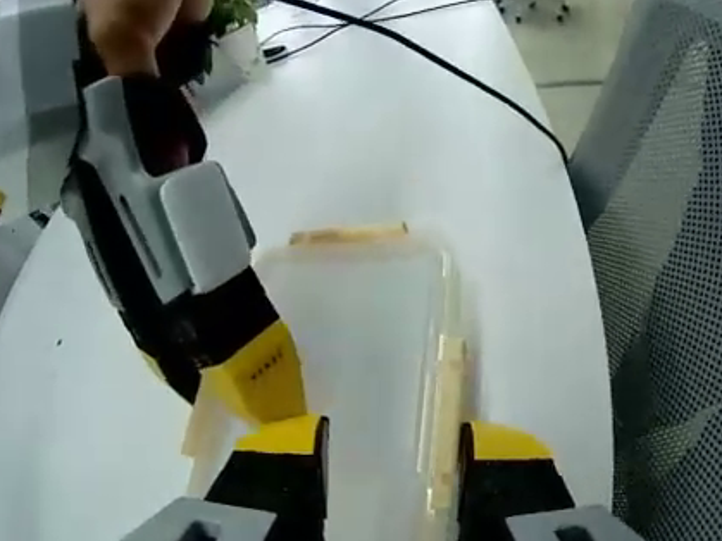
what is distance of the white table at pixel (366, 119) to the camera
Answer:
14.9 in
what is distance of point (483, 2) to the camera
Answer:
21.2 in
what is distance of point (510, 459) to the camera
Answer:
3.3 in
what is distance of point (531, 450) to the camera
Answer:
3.3 in
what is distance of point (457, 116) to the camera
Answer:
12.9 in
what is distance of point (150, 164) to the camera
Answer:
3.2 in
